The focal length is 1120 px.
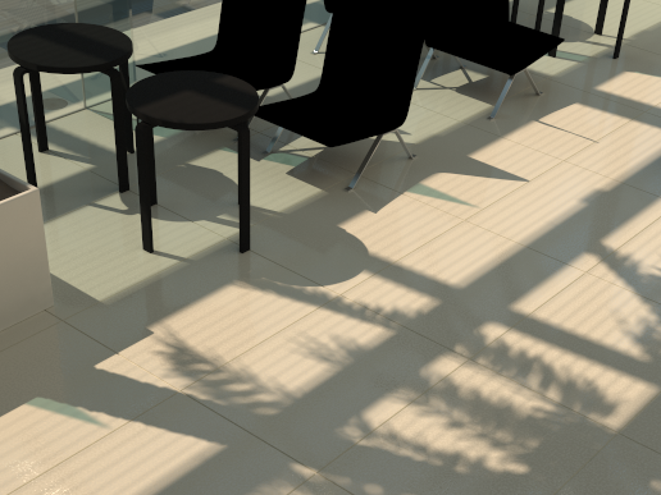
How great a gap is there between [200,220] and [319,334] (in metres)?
1.29

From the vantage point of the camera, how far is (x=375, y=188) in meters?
6.88

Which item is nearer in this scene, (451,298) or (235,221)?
(451,298)

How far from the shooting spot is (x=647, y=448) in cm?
485

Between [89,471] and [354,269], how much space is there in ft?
6.66

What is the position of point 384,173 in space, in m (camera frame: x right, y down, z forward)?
(0.34, -0.45, 7.07)

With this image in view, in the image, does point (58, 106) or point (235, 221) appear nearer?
point (235, 221)

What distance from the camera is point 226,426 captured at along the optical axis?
4.86 m

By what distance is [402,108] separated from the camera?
7048 millimetres

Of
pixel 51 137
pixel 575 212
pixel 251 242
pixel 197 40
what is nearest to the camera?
pixel 251 242

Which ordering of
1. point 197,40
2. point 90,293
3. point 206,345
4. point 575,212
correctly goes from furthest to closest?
point 197,40
point 575,212
point 90,293
point 206,345

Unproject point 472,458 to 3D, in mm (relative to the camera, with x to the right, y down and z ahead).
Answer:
(612, 911, 4742)

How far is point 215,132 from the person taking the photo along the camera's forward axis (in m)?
7.45

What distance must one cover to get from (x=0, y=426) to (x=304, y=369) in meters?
1.38

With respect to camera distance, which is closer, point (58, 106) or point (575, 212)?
point (575, 212)

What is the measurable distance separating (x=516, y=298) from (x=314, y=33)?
3.92 metres

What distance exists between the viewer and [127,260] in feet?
19.8

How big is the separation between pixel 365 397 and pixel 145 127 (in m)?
1.80

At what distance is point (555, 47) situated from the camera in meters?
8.91

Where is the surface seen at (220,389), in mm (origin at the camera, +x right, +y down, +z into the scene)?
(-501, 651, 5090)

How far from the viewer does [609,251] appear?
6360 mm

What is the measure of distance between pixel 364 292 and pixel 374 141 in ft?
4.46

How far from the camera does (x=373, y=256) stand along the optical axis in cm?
619
